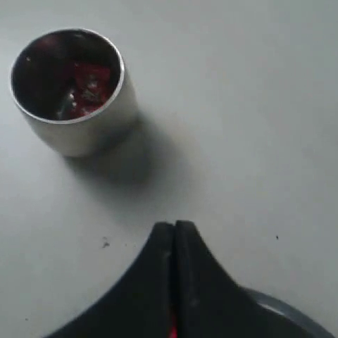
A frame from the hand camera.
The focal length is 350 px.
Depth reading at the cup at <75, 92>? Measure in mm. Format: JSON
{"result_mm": 263}

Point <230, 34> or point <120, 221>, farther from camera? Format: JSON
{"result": "point <230, 34>"}

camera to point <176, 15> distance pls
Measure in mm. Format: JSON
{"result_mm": 304}

